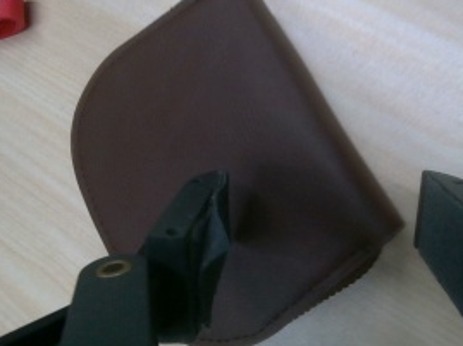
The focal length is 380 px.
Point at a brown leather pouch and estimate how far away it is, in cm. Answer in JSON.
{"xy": [202, 102], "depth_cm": 12.6}
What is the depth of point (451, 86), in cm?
12.2
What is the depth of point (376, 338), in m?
0.126
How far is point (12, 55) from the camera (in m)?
0.179
